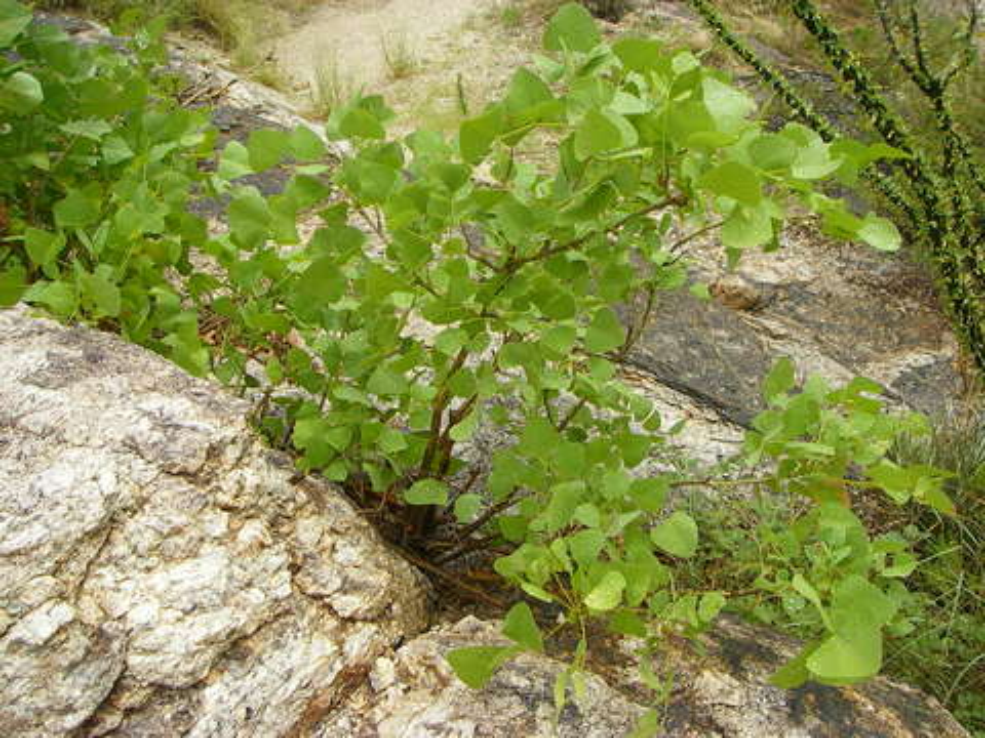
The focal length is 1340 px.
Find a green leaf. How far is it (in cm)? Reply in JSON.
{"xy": [848, 657], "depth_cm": 106.8}
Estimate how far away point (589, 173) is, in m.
1.099
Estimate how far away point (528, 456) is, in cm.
121.3
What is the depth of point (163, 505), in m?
1.175
